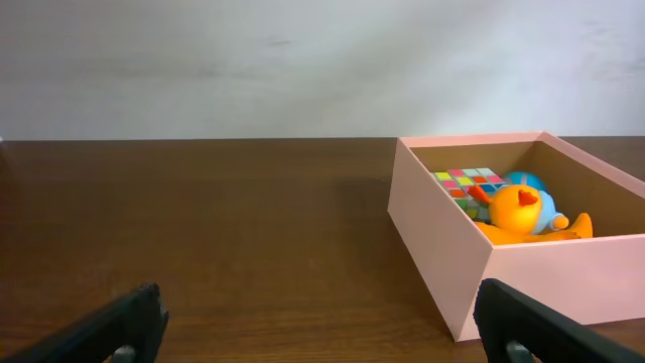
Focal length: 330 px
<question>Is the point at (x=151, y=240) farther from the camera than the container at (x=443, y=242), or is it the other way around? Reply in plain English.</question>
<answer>Probably the point at (x=151, y=240).</answer>
